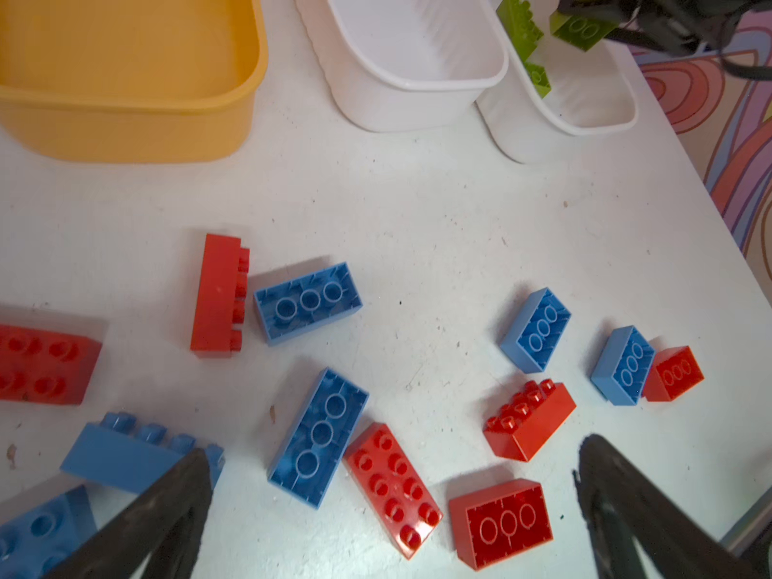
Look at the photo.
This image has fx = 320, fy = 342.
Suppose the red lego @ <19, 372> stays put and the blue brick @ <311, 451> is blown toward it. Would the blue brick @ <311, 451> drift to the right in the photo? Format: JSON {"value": "no"}
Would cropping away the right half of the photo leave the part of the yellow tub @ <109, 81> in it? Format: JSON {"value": "yes"}
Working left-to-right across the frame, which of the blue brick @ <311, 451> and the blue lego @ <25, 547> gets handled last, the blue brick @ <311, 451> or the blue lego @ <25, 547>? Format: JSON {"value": "the blue brick"}
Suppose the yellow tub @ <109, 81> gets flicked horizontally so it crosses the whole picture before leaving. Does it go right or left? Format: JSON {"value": "right"}
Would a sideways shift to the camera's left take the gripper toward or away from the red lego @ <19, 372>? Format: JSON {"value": "toward"}
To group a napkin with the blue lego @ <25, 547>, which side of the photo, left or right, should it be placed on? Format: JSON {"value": "left"}
